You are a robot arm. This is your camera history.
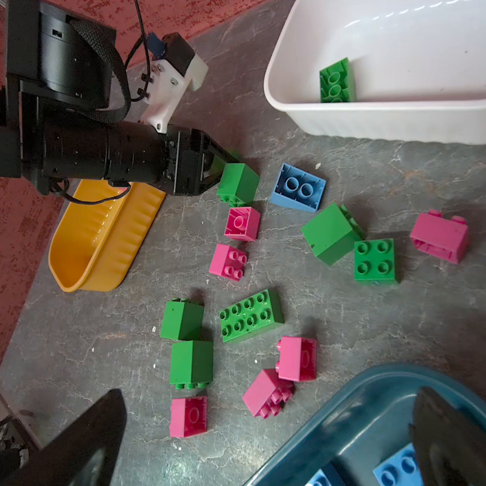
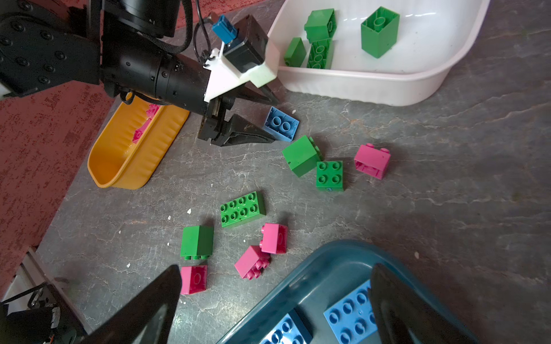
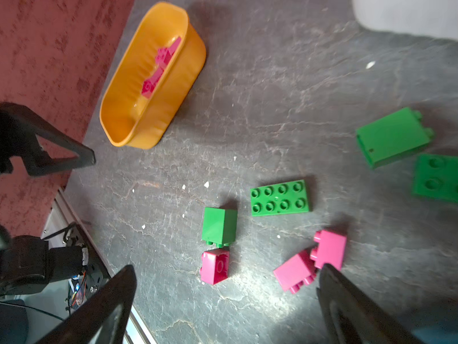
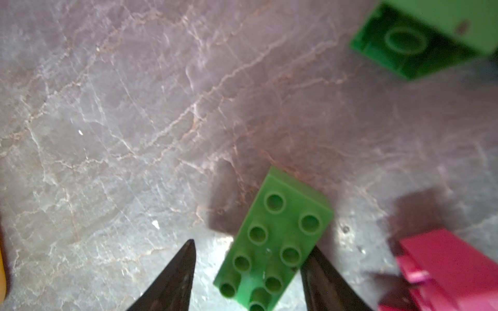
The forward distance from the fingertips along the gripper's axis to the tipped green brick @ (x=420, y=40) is 7mm.
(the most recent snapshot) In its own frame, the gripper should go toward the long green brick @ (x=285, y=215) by 18mm to the right and 30mm up.
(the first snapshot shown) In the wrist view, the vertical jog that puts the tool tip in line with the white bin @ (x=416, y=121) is 62mm up.
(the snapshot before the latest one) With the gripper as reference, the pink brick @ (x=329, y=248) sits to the right.
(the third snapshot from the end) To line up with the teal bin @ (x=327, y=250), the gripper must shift right.
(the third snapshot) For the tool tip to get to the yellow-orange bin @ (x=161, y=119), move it 109mm to the left, 2mm up and 285mm forward.
